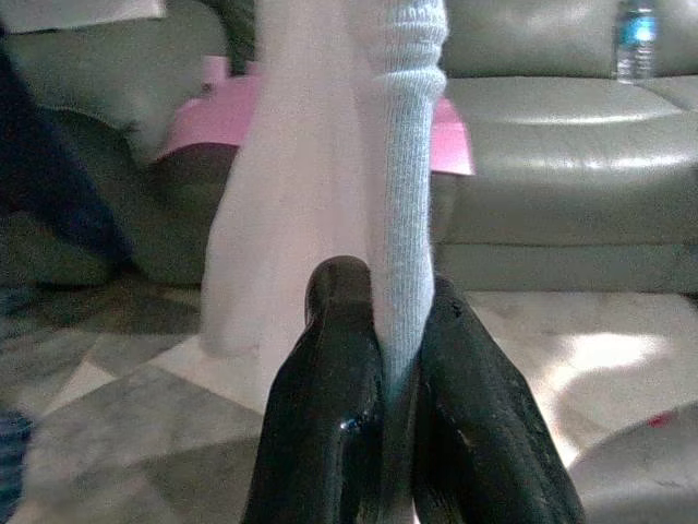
point (371, 343) or point (596, 399) farther away ... Point (596, 399)
point (582, 396) to point (371, 343) dist ... 992 mm
measured depth of point (526, 146) ... 862 mm
distance from camera to point (582, 396) ... 891 mm
camera range to point (585, 235) ... 912 mm
nearer the camera, point (218, 85) or point (520, 191) ... Point (520, 191)
